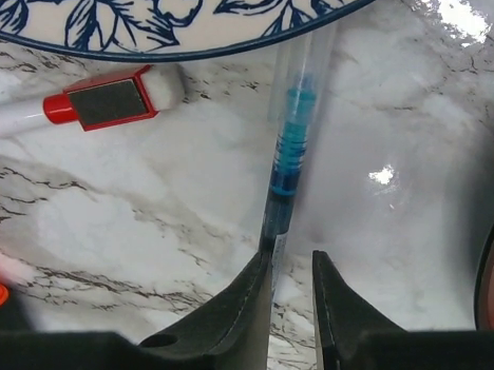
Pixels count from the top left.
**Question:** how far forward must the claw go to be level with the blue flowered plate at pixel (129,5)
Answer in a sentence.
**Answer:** Along the tool axis, the blue flowered plate sits beyond the tool tip by 0.017 m.

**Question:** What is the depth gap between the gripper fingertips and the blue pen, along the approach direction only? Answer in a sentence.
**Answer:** The remaining forward travel before the fingers are even with the blue pen is 0.027 m.

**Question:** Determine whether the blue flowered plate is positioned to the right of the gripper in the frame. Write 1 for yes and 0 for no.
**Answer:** 0

